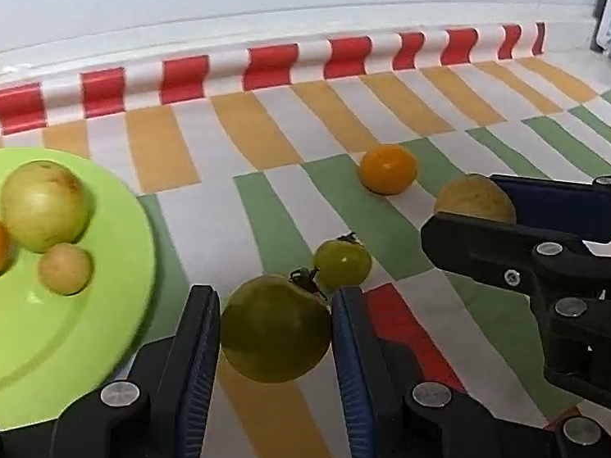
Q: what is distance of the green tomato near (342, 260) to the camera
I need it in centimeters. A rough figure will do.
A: 25 cm
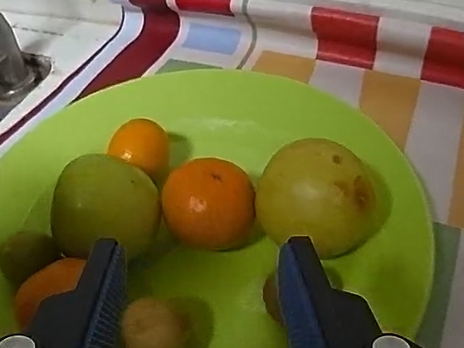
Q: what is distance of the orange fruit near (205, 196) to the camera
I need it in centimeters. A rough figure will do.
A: 21 cm
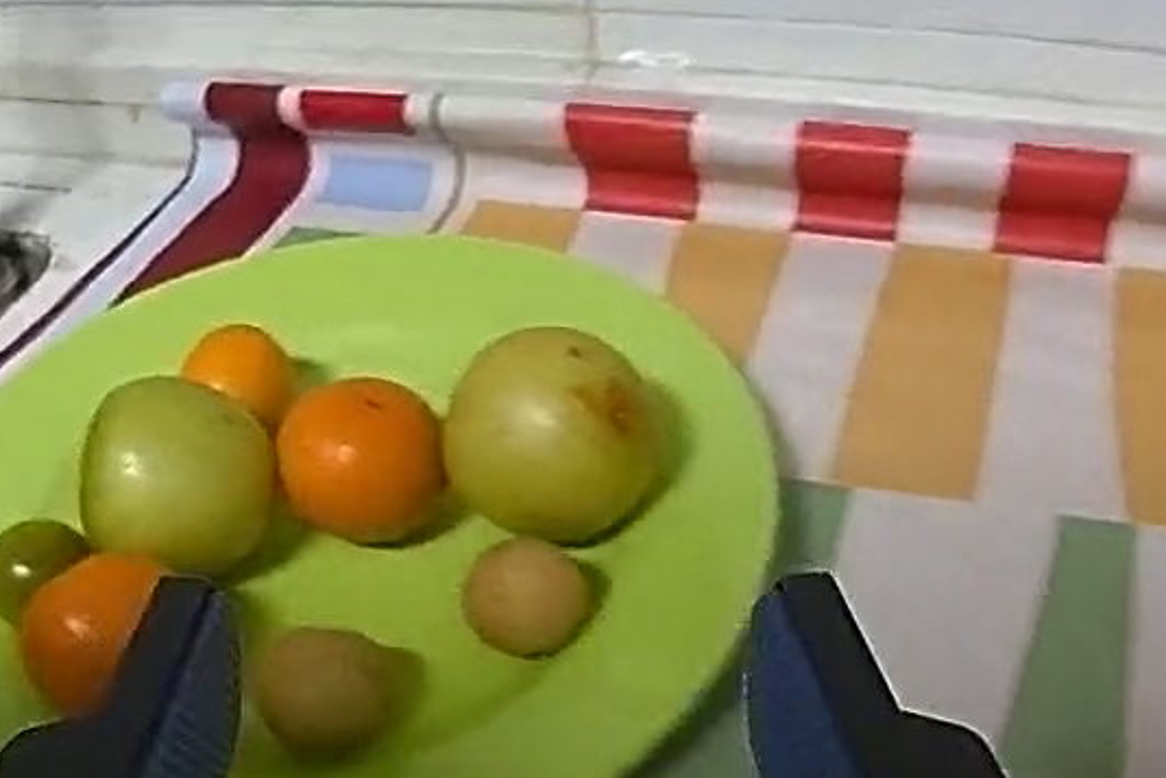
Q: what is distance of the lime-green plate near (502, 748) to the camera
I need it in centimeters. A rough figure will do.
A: 26 cm
